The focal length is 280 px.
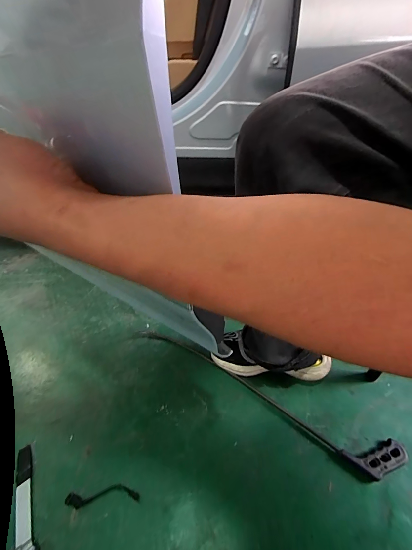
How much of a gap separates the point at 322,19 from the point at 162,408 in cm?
88.7

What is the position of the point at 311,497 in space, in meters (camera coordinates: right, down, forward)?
(0.205, 0.431, 0.540)

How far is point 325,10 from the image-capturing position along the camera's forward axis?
1.833 feet

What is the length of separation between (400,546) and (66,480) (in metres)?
0.59

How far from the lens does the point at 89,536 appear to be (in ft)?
1.50

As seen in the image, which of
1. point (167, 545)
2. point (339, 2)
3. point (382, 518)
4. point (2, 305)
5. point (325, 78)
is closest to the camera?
point (325, 78)

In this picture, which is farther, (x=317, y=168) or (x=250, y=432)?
(x=250, y=432)

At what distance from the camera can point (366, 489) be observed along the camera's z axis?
0.55 meters

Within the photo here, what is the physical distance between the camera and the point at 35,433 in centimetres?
57.8

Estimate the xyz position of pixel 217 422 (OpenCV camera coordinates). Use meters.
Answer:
(0.024, 0.318, 0.603)

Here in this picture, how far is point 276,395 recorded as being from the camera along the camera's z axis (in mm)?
655

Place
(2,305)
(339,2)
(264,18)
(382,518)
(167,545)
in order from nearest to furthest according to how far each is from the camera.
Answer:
(167,545), (382,518), (339,2), (264,18), (2,305)

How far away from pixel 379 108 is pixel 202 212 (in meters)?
0.26

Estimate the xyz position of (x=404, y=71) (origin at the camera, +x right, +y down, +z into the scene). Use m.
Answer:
(0.209, -0.213, 0.292)

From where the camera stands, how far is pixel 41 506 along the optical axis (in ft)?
1.59

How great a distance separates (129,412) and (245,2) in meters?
0.97

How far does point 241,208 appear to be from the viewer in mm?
159

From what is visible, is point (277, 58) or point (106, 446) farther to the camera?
point (277, 58)

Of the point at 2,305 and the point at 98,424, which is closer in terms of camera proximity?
the point at 98,424

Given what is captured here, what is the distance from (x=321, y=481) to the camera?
55.8 centimetres

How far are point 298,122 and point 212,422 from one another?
0.57m

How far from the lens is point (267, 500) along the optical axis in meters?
0.53

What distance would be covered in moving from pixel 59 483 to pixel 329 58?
99.4 centimetres
